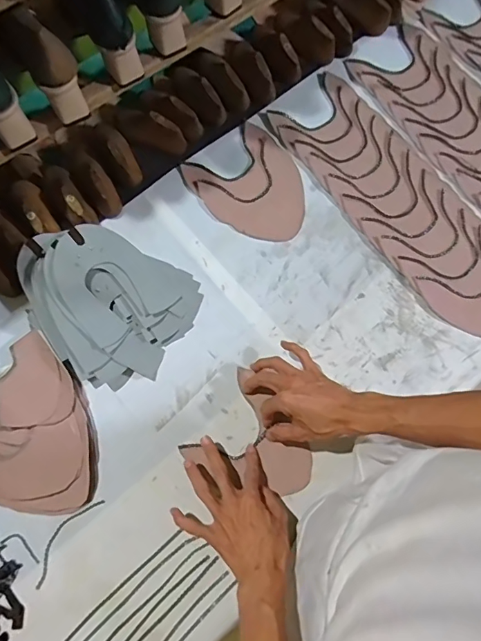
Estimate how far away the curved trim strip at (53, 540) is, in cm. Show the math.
Edge pixels: (103, 500), (36, 589)
Actual size ≈ 15.1 cm
Size in pixels = √((103 - 36)² + (589 - 500)²) = 111 px
Focal length ≈ 450 px
Depth = focal length × actual size / size in pixels = 450 × 15.1 / 111 = 61.2 cm
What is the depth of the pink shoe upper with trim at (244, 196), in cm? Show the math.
Edge pixels: (180, 164), (300, 229)
Actual size ≈ 22.5 cm
Size in pixels = √((300 - 180)² + (229 - 164)²) = 136 px
Depth = focal length × actual size / size in pixels = 450 × 22.5 / 136 = 74.4 cm
